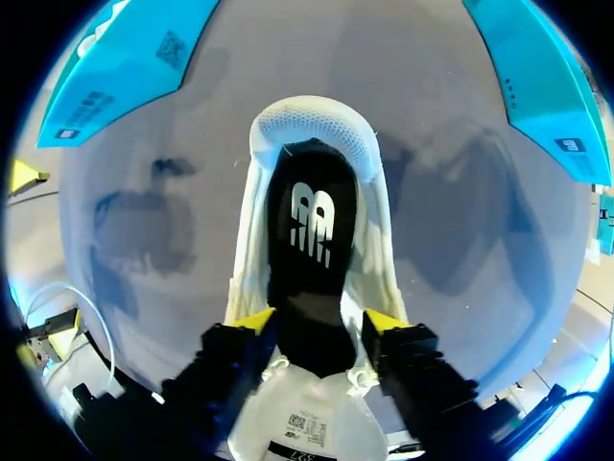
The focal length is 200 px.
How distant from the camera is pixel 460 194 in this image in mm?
169

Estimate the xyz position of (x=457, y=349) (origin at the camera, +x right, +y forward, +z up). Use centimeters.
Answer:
(20.5, 21.7, -16.9)

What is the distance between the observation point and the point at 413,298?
19.4cm

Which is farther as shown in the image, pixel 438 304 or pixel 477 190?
pixel 438 304

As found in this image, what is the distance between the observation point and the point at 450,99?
0.477 feet

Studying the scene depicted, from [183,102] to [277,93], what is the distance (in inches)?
4.41

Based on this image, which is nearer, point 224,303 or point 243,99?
point 243,99

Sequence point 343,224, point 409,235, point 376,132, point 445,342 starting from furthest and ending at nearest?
point 445,342, point 409,235, point 376,132, point 343,224

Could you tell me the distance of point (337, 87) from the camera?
148mm

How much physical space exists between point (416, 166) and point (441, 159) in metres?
0.031

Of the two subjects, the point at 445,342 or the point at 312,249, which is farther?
the point at 445,342

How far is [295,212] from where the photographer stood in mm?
135

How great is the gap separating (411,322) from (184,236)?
0.882ft

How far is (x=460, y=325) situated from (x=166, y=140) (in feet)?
1.397

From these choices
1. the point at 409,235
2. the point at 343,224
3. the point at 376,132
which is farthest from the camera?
the point at 409,235

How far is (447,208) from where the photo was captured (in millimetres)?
173

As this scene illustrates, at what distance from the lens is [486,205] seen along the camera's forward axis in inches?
6.70

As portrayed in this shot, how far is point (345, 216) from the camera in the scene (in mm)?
132

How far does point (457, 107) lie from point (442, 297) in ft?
0.704

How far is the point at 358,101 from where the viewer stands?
0.151m

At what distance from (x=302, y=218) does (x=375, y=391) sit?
283mm

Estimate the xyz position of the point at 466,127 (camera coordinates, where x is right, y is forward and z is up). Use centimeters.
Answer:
(15.8, 15.2, 11.8)

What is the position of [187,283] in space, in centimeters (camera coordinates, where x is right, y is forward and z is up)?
(-15.4, 19.3, -5.5)
